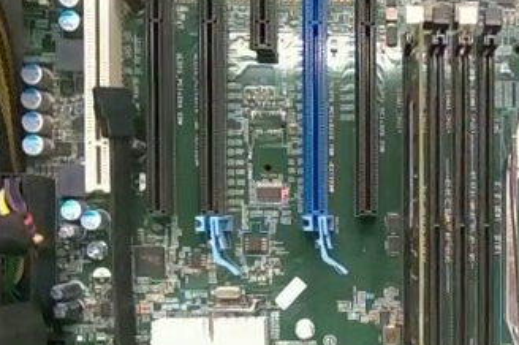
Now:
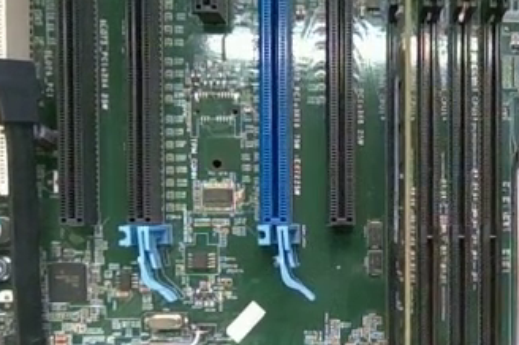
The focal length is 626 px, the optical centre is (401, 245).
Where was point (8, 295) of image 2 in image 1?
[103, 271]
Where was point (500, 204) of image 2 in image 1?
[493, 200]
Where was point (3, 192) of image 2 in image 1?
[106, 190]
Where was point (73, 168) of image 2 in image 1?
[158, 171]
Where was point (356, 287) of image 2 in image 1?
[378, 265]
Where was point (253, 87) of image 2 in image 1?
[297, 107]
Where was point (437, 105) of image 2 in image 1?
[443, 121]
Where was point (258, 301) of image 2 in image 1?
[301, 276]
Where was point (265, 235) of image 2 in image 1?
[308, 223]
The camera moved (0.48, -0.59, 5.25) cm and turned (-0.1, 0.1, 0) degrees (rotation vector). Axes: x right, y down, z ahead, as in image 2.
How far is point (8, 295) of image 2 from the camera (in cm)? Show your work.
Same point in image 1: (103, 271)
Lens distortion: small
Without the rotation = (103, 271) rotated by (0.1, -0.1, 0) degrees = (102, 270)
Disparity in x = 102 - 8 = 94 px
Pixels from centre = 102 - 401 = -299 px
Depth = (focal length * move right - pixels from centre * move ahead) / disparity = (626 * 0.48 - (-299) * 5.25) / 94 = (300.48 - (-1569.75)) / 94 = 1870.23 / 94 = 19.9 cm
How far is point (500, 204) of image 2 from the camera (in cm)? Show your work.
Same point in image 1: (493, 200)
Lens distortion: small
Without the rotation = (493, 200) rotated by (0.1, -0.1, 0) degrees = (492, 199)
Disparity in x = 492 - 500 = -8 px, too small to triangulate
Estimated depth ≈ 20.4 cm
